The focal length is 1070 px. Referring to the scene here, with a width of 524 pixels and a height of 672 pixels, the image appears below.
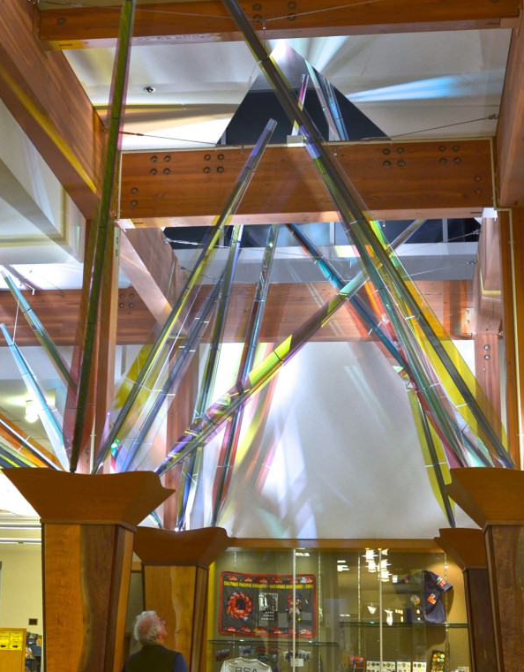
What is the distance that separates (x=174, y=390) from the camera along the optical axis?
686 centimetres

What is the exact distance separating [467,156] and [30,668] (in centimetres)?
1344

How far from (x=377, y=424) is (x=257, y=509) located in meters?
1.31

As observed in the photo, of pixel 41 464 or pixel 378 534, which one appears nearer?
pixel 41 464

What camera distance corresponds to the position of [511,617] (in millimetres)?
5609

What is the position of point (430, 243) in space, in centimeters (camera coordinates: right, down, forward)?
(124, -68, 788)

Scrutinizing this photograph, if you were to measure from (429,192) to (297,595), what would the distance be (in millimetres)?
3751

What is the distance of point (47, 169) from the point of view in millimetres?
6622

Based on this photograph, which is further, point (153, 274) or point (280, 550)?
point (280, 550)

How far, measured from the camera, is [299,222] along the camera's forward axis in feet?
24.8

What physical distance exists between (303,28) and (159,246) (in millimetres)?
2278

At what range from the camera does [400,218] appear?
7403 millimetres

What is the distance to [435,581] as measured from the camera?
8.90m

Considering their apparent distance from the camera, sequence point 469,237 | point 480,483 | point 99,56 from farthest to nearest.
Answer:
point 469,237 > point 99,56 > point 480,483

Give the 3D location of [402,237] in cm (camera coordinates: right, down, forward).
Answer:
(99, -70, 753)

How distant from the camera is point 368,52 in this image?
6.39 meters

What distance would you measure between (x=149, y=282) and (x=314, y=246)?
1.38 m

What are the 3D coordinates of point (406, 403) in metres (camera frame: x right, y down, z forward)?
(1.29, 0.60, 9.54)

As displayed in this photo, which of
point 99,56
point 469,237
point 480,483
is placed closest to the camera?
point 480,483

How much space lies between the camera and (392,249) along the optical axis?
6689 millimetres

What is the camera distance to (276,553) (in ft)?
30.1

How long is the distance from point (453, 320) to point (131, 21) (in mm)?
2755
